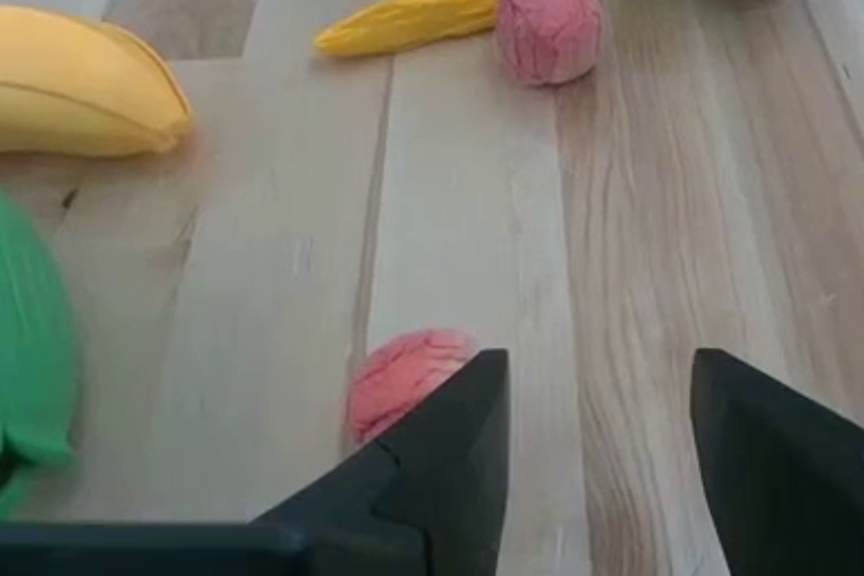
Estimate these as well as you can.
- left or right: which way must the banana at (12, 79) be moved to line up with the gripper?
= right
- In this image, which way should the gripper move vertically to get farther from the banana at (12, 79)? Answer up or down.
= down
